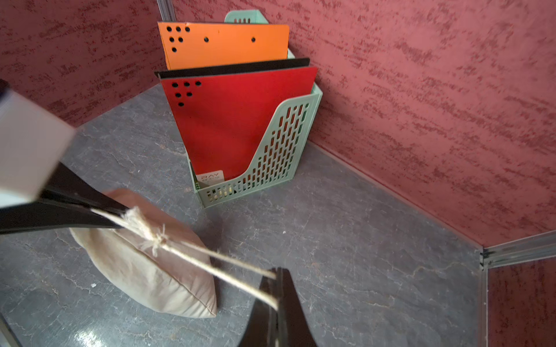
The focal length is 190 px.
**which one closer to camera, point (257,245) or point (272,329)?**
point (272,329)

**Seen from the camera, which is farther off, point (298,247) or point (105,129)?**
point (105,129)

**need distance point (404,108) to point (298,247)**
roughly 389 mm

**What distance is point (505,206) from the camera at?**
roughly 454 mm

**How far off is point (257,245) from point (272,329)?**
roughly 415 mm

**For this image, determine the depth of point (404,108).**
roughly 444 mm

